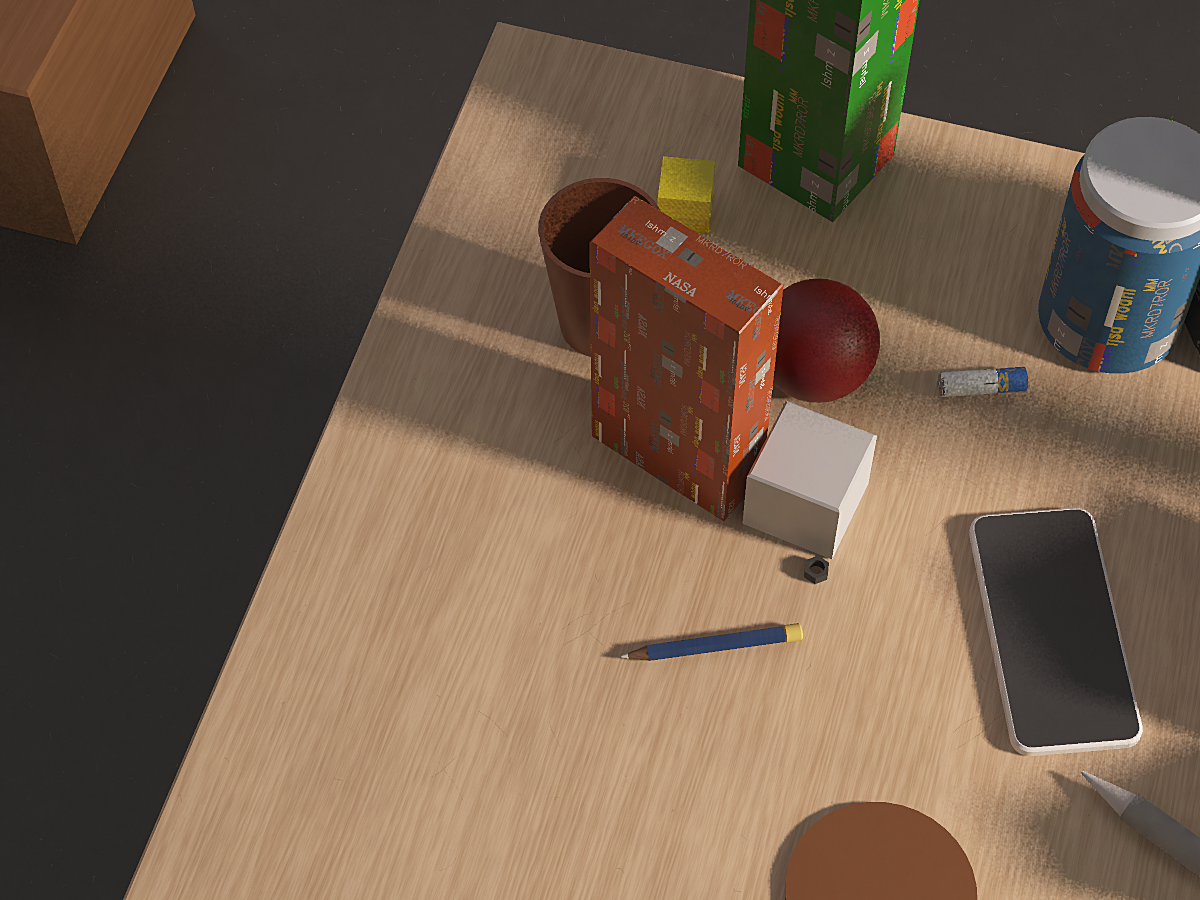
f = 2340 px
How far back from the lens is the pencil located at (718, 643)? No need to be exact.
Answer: around 1.3m
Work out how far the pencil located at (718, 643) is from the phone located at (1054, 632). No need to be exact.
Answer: around 0.2m
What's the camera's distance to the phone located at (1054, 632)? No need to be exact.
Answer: around 1.3m
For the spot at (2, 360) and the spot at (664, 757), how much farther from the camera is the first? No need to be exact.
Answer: around 1.2m
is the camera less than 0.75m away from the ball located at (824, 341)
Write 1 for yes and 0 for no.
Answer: 0
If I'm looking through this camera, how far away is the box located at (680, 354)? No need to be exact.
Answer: around 1.2m
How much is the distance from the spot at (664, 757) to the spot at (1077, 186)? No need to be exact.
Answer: around 0.4m
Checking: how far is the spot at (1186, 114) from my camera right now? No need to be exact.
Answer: around 2.6m
